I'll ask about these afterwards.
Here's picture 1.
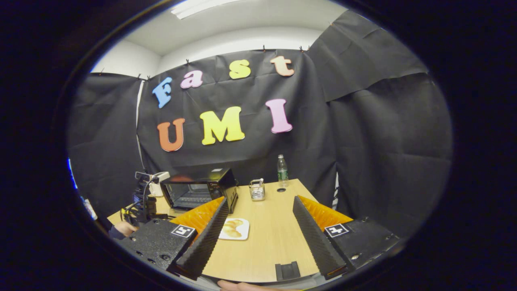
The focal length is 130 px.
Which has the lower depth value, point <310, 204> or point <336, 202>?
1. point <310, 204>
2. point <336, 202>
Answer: 1.
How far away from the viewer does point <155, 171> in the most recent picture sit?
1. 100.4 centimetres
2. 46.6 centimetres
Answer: 1.
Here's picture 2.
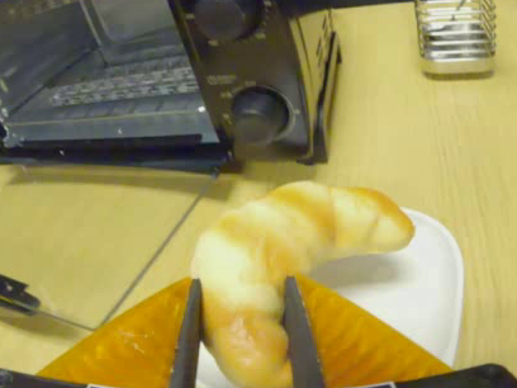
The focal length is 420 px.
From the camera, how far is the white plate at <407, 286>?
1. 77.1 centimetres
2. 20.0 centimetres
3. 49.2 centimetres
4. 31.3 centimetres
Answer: 2.
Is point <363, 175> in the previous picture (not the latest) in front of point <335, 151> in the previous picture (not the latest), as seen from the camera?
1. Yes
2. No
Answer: 1.
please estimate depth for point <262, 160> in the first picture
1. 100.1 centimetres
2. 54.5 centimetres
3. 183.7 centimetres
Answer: 1.
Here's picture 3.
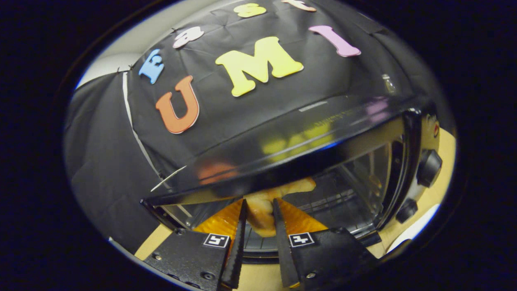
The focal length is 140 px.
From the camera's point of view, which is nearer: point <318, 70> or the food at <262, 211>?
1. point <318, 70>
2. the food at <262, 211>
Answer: 2.
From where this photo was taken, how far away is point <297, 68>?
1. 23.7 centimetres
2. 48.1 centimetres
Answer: 2.
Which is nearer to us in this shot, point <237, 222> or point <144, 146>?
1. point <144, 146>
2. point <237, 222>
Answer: 2.
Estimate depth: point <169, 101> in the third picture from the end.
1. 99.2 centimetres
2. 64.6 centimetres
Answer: 1.
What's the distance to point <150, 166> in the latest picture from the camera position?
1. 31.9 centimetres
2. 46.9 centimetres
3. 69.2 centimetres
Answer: 3.
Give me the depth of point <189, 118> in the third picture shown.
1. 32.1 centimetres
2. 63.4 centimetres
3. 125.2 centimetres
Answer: 2.
